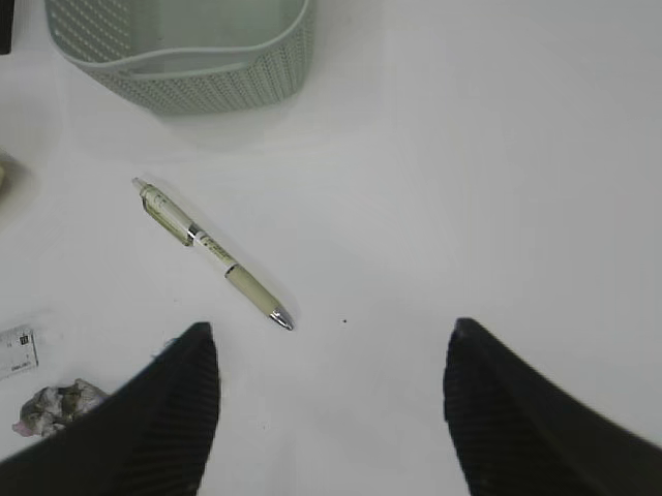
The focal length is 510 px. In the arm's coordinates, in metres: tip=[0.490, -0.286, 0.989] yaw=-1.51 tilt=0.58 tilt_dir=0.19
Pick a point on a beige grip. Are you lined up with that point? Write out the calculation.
Beige grip: at (238, 274)
Going straight down, the gripper lands at: (349, 315)
Error right in the picture ≈ -0.070 m
Error up in the picture ≈ 0.026 m
Picture right, in the arm's axes = (cos(yaw), sin(yaw)) = (cos(-1.51), sin(-1.51)) = (0.061, -0.998)
Picture up, in the arm's axes = (-sin(yaw), cos(yaw)) = (0.998, 0.061)
Move = error right × picture right + error up × picture up = -0.070 × (0.061, -0.998) + 0.026 × (0.998, 0.061) = (0.022, 0.071) m
Target = tip + move = (0.490, -0.286) + (0.022, 0.071) = (0.512, -0.215) m
Distance to move = √(0.022² + 0.071²) = 0.074 m
Lined up (within 0.02 m)? 0.074 ≥ 0.02, so no
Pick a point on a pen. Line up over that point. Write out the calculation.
Pen: at (157, 204)
Going straight down, the gripper lands at: (349, 315)
Error right in the picture ≈ -0.125 m
Error up in the picture ≈ 0.074 m
Picture right, in the arm's axes = (cos(yaw), sin(yaw)) = (cos(-1.51), sin(-1.51)) = (0.061, -0.998)
Picture up, in the arm's axes = (-sin(yaw), cos(yaw)) = (0.998, 0.061)
Move = error right × picture right + error up × picture up = -0.125 × (0.061, -0.998) + 0.074 × (0.998, 0.061) = (0.066, 0.129) m
Target = tip + move = (0.490, -0.286) + (0.066, 0.129) = (0.556, -0.157) m
Distance to move = √(0.066² + 0.129²) = 0.145 m
Lined up before moving (within 0.02 m)? 0.145 ≥ 0.02, so no
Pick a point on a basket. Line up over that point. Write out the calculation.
Basket: at (173, 56)
Going straight down, the gripper lands at: (349, 315)
Error right in the picture ≈ -0.085 m
Error up in the picture ≈ 0.133 m
Picture right, in the arm's axes = (cos(yaw), sin(yaw)) = (cos(-1.51), sin(-1.51)) = (0.061, -0.998)
Picture up, in the arm's axes = (-sin(yaw), cos(yaw)) = (0.998, 0.061)
Move = error right × picture right + error up × picture up = -0.085 × (0.061, -0.998) + 0.133 × (0.998, 0.061) = (0.128, 0.093) m
Target = tip + move = (0.490, -0.286) + (0.128, 0.093) = (0.618, -0.193) m
Distance to move = √(0.128² + 0.093²) = 0.158 m
Lined up before moving (within 0.02 m)? 0.158 ≥ 0.02, so no
